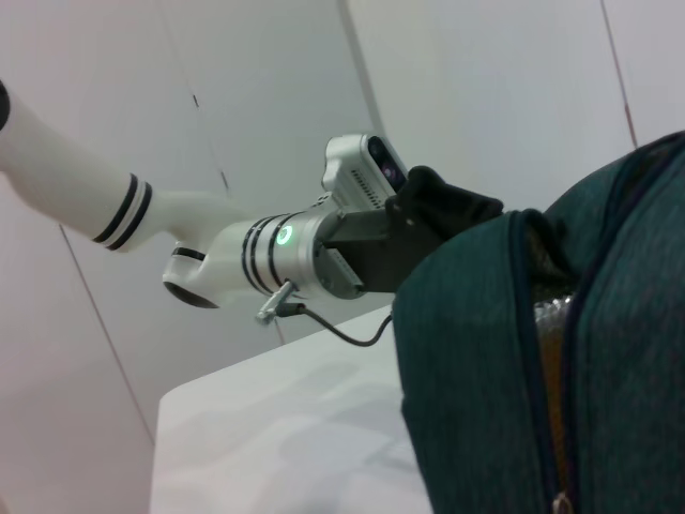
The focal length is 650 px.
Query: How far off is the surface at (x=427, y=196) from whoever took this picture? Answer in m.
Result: 0.353 m
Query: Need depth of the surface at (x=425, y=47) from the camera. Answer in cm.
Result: 107.0 cm
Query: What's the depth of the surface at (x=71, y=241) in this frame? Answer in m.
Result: 1.413 m
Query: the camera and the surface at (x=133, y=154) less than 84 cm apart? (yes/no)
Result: no
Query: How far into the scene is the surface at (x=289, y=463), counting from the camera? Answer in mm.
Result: 519 mm
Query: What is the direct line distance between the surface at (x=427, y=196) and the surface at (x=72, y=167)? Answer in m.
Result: 0.263 m
